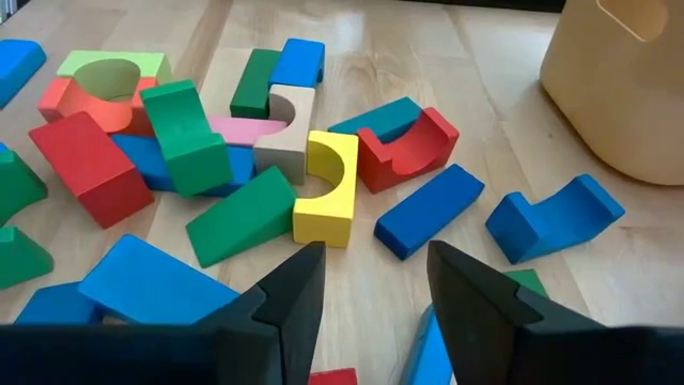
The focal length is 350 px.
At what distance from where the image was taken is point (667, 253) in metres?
0.207

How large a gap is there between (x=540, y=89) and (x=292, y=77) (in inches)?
8.77

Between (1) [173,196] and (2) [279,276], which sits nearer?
(2) [279,276]

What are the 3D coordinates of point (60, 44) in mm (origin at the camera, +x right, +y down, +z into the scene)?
(-238, -123, 287)

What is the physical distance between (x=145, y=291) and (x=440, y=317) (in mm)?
125

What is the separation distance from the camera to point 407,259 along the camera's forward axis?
18.9 cm

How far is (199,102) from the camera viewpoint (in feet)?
0.667

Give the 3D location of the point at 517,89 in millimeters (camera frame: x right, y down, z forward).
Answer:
(152, -91, 304)

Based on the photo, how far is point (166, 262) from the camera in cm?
15.7

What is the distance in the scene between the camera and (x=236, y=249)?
0.591ft

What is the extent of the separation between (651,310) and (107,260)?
0.883ft

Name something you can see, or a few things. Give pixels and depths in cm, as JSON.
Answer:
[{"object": "yellow arch", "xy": [346, 190], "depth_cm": 17.9}]

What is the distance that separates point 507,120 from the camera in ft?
0.903

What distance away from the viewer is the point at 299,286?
0.074 meters

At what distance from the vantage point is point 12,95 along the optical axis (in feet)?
0.789

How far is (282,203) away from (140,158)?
91mm

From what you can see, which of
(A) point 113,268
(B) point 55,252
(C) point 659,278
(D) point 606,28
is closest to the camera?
(A) point 113,268

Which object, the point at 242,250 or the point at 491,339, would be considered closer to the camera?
the point at 491,339
